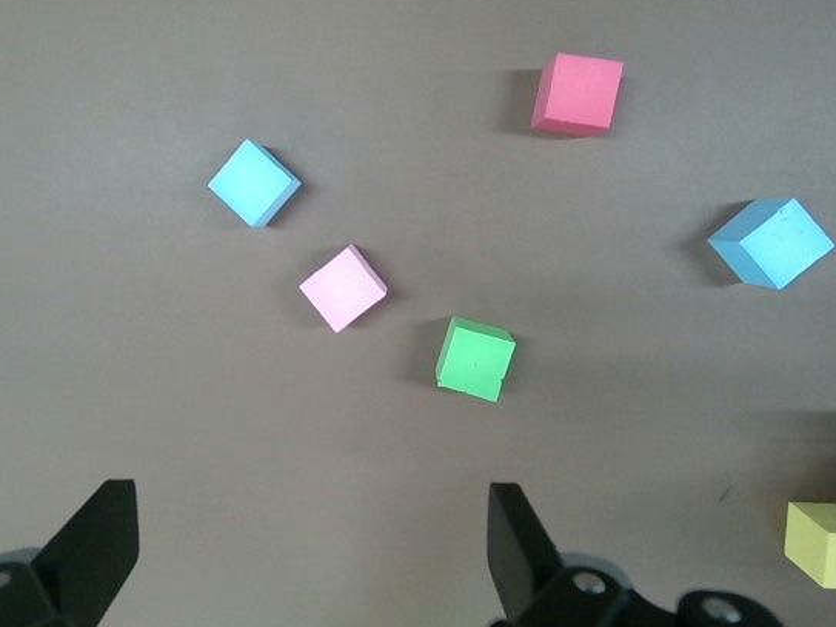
The gripper tips — how far from the pink block @ <347, 285>?
A. 42.1 centimeters B. 26.2 centimeters C. 16.3 centimeters D. 67.8 centimeters
A
